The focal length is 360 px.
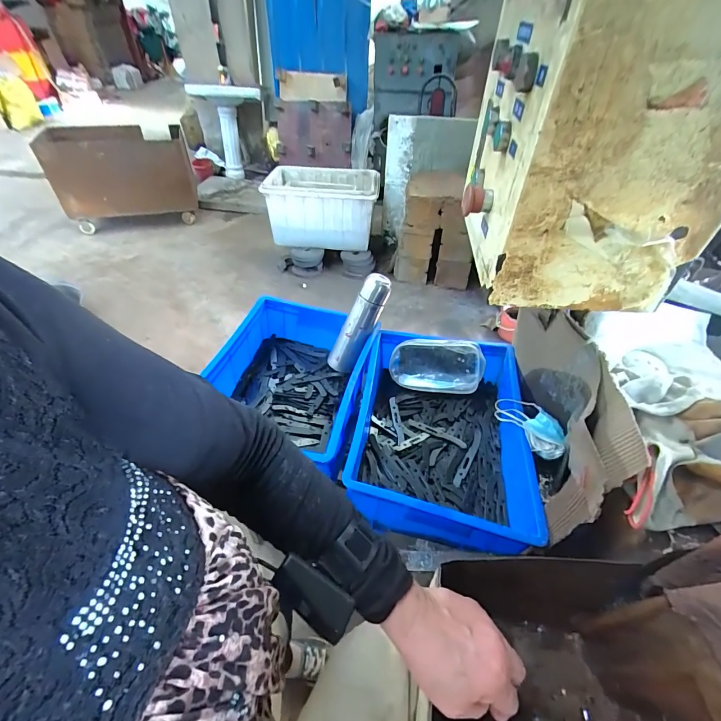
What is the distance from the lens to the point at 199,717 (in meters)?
0.16

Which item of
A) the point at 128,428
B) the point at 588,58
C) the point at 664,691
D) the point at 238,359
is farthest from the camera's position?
the point at 238,359

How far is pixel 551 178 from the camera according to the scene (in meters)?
0.33

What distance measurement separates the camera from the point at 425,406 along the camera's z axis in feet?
2.54

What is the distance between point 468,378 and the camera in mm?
758

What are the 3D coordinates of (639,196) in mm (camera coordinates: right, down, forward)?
(263, -154, 337)

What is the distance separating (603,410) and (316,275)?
6.706 ft

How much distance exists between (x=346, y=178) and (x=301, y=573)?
7.755 feet

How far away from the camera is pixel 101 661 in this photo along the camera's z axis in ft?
0.48

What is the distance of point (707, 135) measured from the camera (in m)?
0.30

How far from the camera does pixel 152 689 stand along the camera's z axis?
156 mm

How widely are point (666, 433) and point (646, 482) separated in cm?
8.8

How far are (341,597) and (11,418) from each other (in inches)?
10.30

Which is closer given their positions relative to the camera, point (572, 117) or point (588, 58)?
point (588, 58)

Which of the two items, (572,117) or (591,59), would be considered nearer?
(591,59)

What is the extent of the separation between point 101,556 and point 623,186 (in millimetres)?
469

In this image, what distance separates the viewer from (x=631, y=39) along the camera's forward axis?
10.29 inches

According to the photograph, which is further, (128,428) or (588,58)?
(588,58)

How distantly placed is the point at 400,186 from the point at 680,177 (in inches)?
87.31

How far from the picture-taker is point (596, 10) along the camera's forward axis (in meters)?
0.26

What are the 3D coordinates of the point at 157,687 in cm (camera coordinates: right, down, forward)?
(-9.0, 14.5, 15.8)

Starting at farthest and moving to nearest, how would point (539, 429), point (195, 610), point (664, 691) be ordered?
point (539, 429)
point (664, 691)
point (195, 610)

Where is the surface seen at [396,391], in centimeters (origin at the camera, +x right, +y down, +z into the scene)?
(8.2, 7.0, 81.9)
